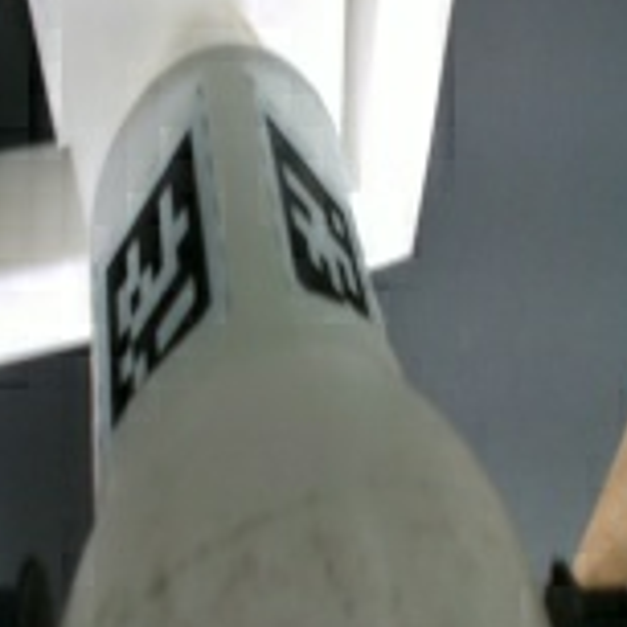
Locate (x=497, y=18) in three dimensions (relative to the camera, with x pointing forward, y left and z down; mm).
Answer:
(221, -61, -56)

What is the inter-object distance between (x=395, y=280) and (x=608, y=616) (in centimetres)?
17.8

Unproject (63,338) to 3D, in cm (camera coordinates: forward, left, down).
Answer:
(18.8, 7.4, 0.4)

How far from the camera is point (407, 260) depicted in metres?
0.261

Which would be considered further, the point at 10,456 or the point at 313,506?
the point at 10,456

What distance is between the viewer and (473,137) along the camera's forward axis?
24.2cm

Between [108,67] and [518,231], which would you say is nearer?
[108,67]

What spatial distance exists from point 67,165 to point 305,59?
9.8 centimetres

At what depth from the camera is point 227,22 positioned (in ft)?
0.394

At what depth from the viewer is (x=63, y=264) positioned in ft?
0.581

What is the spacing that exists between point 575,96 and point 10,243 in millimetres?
197

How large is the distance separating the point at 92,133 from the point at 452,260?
177 mm

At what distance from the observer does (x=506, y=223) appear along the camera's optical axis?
266mm

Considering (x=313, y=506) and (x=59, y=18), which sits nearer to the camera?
(x=313, y=506)

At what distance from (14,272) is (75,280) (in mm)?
16

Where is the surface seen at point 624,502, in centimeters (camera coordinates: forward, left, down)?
(233.0, -106.4, 36.3)

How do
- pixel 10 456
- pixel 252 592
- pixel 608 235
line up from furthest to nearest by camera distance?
pixel 608 235
pixel 10 456
pixel 252 592

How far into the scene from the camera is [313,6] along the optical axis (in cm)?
12.4

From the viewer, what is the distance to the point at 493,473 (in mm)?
349

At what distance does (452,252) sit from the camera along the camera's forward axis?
266 millimetres

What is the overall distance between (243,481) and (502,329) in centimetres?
24.7

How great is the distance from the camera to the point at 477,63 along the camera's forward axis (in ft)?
0.745

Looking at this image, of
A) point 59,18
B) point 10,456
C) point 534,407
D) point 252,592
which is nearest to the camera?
point 252,592
